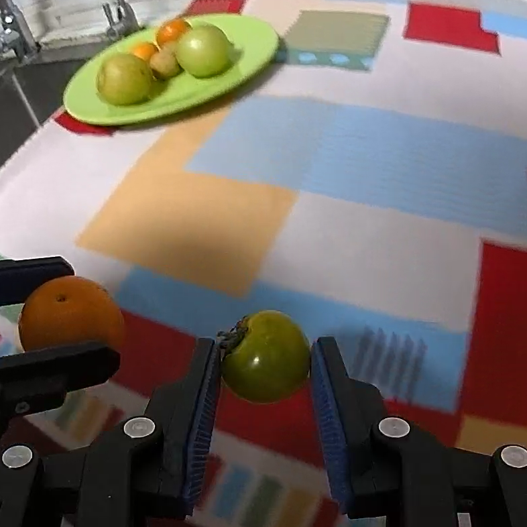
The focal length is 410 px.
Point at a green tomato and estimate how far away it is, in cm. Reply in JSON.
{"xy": [267, 350], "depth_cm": 11.5}
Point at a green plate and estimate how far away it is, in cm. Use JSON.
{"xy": [253, 38], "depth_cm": 38.3}
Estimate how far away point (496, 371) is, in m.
0.162
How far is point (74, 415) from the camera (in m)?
0.179
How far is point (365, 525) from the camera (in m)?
0.133
